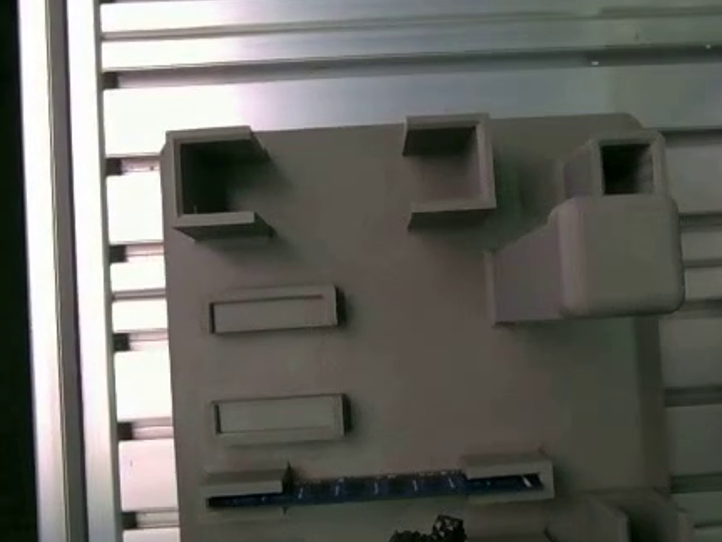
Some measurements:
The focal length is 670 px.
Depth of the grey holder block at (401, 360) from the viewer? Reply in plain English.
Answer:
Looks like 29.0 cm.
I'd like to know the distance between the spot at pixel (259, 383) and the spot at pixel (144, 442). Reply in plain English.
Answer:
It comes to 5.9 cm.
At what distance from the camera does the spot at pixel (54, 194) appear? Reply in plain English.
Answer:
30.4 cm or so.
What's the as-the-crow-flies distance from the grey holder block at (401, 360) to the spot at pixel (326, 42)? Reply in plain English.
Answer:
About 14.9 cm, straight-line.
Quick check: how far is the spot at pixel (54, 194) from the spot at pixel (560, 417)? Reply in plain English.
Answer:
Close to 24.8 cm.
